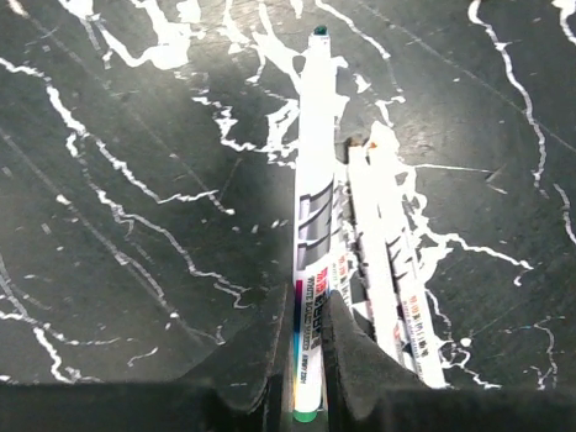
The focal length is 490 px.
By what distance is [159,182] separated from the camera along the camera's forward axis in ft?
0.58

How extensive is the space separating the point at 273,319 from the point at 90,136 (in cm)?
10.0

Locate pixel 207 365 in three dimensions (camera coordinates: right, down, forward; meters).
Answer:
(-0.015, 0.027, 0.088)

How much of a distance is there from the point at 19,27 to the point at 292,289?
12.1cm

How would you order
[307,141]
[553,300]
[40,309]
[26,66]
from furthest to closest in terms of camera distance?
[553,300] → [40,309] → [26,66] → [307,141]

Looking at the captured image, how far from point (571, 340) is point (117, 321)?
202 mm

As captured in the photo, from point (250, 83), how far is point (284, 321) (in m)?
0.09

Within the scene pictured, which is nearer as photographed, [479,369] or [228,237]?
[228,237]

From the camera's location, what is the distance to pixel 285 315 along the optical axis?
123 millimetres

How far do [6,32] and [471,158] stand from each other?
16.8cm

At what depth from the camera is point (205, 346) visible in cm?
19.7

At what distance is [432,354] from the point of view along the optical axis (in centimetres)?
19.9

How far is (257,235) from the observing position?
18.7cm

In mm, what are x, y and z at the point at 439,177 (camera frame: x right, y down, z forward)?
(60, -15, 189)

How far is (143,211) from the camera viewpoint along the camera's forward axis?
0.18 m

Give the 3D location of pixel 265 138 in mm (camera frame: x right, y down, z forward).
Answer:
(-8, -28, 178)

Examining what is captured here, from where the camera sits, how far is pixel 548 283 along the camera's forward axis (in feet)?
0.68

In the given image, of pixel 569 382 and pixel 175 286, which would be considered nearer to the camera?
pixel 175 286

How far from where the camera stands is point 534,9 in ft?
0.58

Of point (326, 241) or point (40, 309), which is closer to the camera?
point (326, 241)

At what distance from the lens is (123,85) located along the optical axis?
0.17 metres

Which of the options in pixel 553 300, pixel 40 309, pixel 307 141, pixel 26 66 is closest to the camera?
pixel 307 141

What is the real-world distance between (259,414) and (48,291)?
0.14 meters
